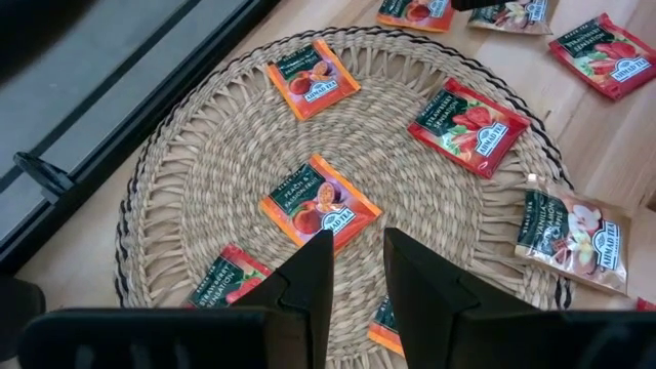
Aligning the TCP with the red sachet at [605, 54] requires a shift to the right.
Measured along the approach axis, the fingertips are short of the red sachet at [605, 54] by 20.7cm.
